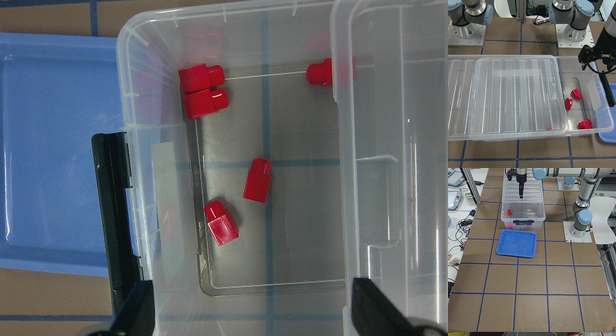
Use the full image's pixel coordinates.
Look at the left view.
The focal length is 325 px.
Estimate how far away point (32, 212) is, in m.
0.49
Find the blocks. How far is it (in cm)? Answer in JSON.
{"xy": [257, 180], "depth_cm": 42.9}
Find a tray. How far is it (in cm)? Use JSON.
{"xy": [57, 154], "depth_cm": 47.7}
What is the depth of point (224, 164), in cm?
46.7
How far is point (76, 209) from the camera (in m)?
0.48
